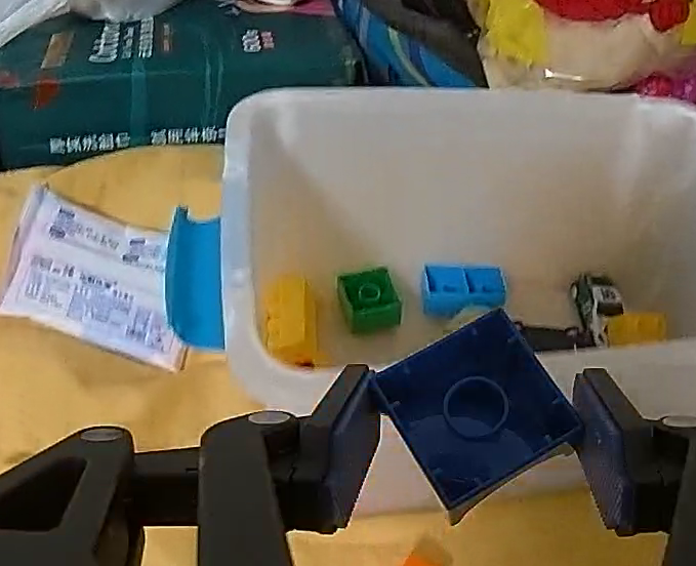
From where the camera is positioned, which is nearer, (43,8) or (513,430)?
(513,430)

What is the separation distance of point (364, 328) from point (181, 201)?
135 mm

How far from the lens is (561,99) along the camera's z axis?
14.77 inches

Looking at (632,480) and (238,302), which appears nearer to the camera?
(632,480)

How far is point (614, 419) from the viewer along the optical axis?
0.109 metres

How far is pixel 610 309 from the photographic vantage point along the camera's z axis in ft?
1.428

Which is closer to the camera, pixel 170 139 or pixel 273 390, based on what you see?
pixel 273 390

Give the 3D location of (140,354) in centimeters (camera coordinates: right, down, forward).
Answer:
(-11.1, 3.9, 39.8)

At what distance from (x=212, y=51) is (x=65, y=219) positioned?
6.01 inches

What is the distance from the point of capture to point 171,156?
477 millimetres

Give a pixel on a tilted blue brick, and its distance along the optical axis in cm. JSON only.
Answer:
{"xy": [477, 409], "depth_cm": 13.8}

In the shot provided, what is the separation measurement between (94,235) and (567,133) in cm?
27.0

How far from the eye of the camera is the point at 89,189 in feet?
1.460

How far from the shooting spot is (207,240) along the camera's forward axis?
0.340 m

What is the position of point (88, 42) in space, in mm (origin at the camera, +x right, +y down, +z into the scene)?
(-186, -162, 495)

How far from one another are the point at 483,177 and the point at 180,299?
18.1 centimetres

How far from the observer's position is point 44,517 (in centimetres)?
8.9

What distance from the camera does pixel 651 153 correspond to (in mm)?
396
